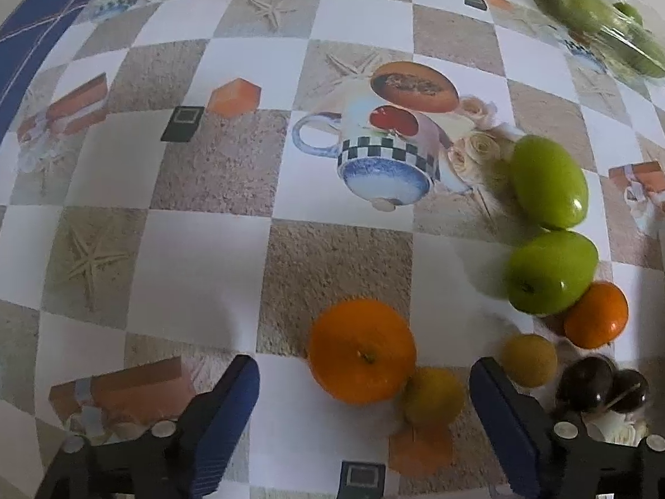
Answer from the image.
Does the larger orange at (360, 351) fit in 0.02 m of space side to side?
no
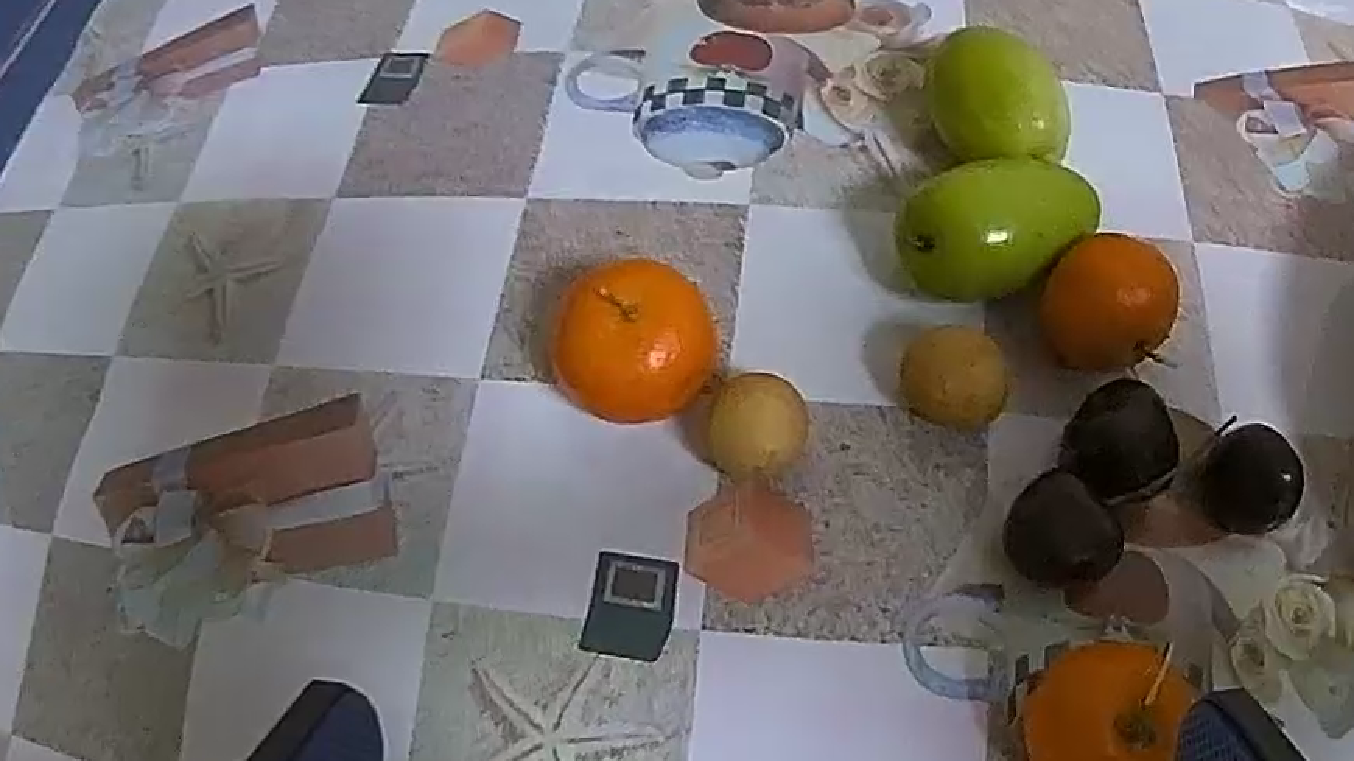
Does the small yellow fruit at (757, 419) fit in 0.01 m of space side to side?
no
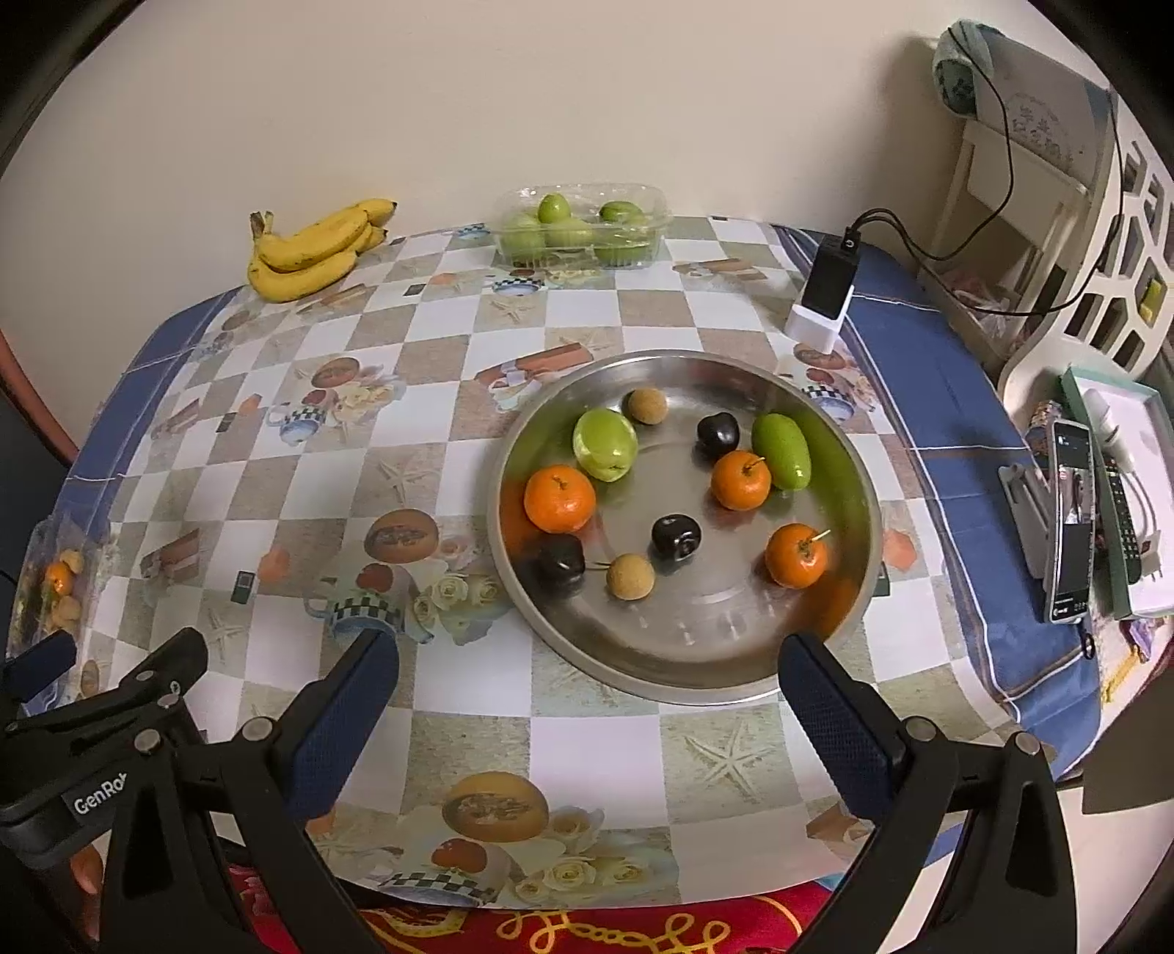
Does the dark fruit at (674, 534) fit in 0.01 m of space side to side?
no
